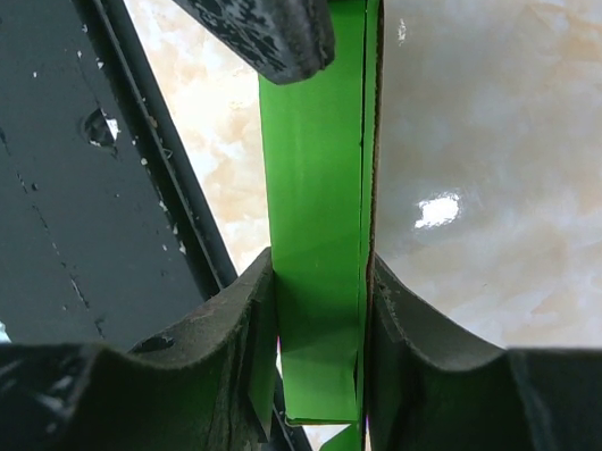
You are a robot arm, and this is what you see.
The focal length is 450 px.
tool tip to the paper box seen at (317, 200) (mm)	45
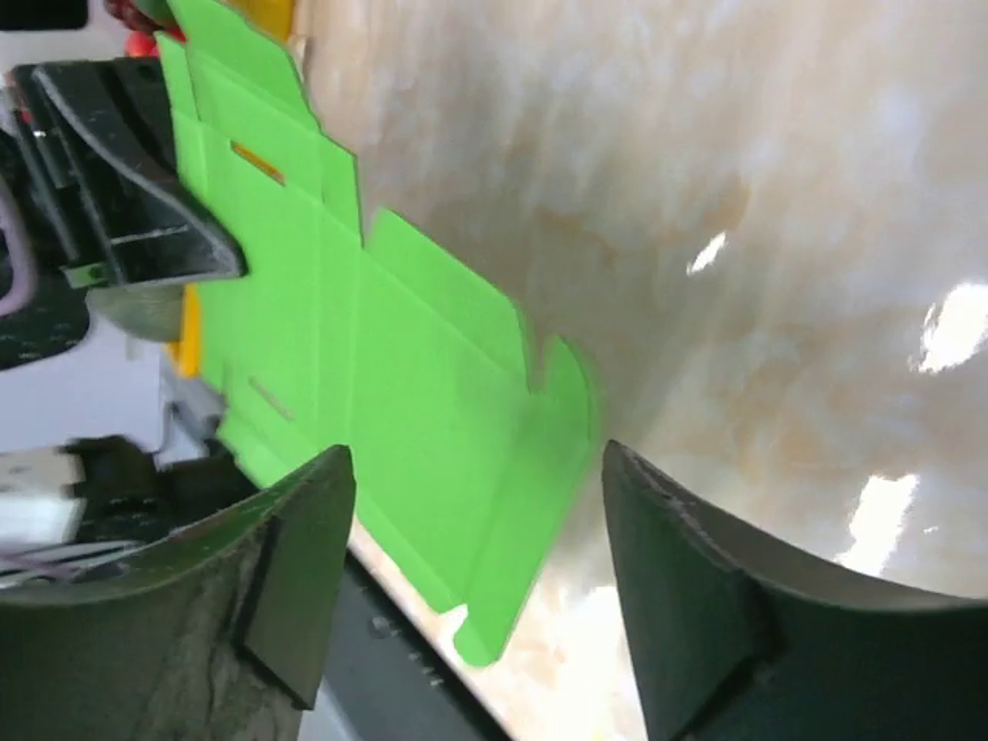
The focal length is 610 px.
tool tip to the green sheet seen at (355, 357) (mm)	92
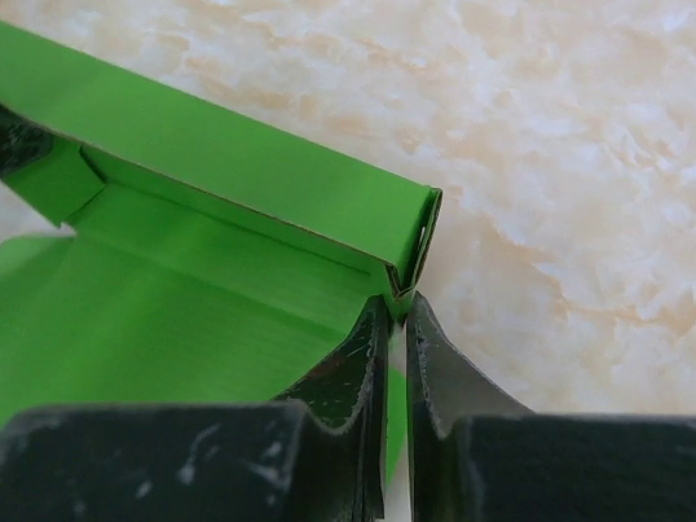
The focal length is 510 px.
tool tip to the paper box seen at (220, 170) (mm)	63
